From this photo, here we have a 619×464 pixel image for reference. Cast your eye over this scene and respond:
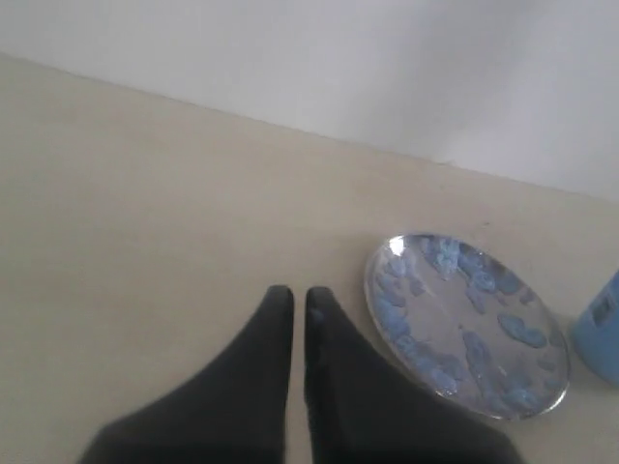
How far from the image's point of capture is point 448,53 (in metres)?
0.552

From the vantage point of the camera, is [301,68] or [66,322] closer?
[66,322]

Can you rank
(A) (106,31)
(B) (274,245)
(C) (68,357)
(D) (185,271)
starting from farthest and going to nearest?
(A) (106,31) → (B) (274,245) → (D) (185,271) → (C) (68,357)

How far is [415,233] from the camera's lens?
1.583 ft

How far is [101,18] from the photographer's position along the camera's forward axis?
0.513 m

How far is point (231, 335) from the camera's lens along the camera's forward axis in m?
0.359

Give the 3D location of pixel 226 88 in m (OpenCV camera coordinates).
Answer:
(-0.096, -0.146, 0.572)

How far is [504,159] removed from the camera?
2.164 feet

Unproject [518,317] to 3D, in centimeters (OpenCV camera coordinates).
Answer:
(19.9, 10.1, 45.2)

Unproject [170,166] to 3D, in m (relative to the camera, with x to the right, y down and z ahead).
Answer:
(-0.142, -0.045, 0.497)

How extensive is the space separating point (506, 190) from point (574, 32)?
0.206 m

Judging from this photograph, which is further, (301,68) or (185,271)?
(301,68)

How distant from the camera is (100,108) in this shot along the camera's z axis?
542 mm

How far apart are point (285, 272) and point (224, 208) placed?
0.095 metres

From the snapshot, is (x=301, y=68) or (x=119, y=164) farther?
(x=301, y=68)

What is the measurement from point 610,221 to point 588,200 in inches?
1.76

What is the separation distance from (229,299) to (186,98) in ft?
0.976

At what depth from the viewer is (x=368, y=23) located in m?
0.524

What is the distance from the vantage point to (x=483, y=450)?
4.8 cm

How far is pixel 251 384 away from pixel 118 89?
584 millimetres

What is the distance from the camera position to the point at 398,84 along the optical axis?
0.576m

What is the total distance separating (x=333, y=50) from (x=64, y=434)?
444mm

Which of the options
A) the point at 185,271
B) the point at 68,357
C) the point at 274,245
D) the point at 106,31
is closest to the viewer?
the point at 68,357
